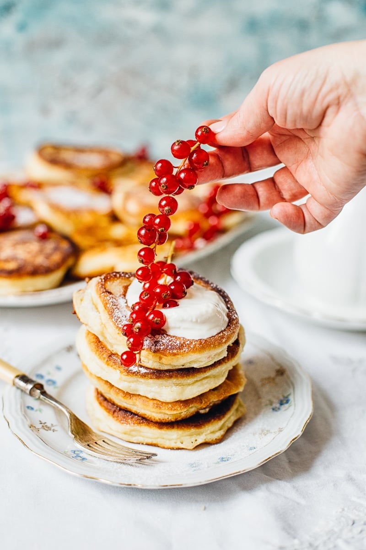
Operator: Estimate the distance from the camera to the surface at (152, 408).
Robot: about 18.7 inches
Operator: The red currant sprig at (157, 234) is how far from the stack of pancake at (162, 374)?
Robot: about 3.0 inches
Operator: Distance of the pancake at (157, 347) relative to the white cream topping at (191, 311)?
Robot: about 1.1 inches
Operator: how far away is the red currant sprig at (157, 234) from the camera in this shot
Robot: about 18.4 inches
Operator: need distance the surface at (326, 158) to the surface at (152, 408)
Robot: about 6.9 inches
Operator: Taking depth into account, what's the distance between the surface at (67, 388) and the surface at (136, 445)?
Robot: about 2.8 inches
Operator: Checking: how far is the pancake at (157, 347) from my camera right now?
Robot: about 18.1 inches
